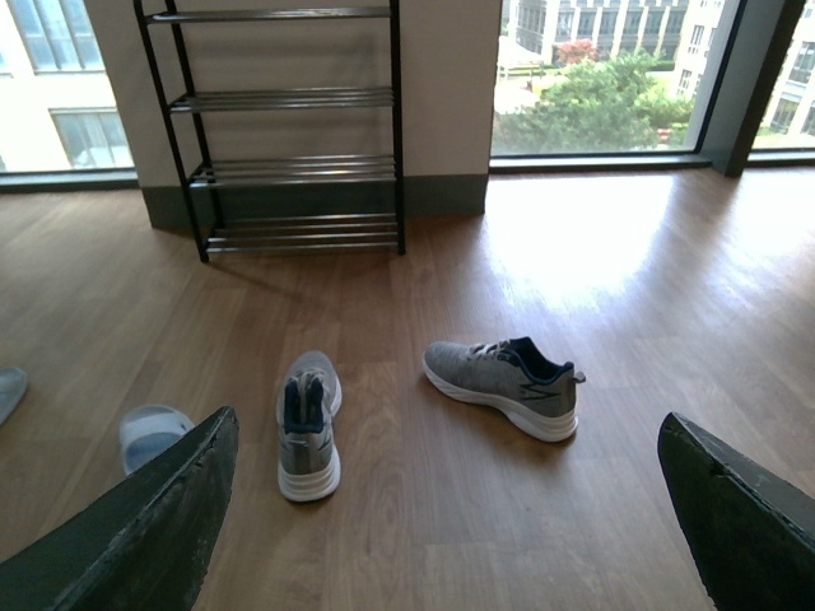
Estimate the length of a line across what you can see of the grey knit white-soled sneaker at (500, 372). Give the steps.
True size ≈ 24.9 cm
Edges: (437, 342), (574, 408)
Size in the image = √((574 − 437)² + (408 − 342)²) = 152 px
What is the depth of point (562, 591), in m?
0.57
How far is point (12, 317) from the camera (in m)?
1.05
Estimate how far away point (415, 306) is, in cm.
106.4
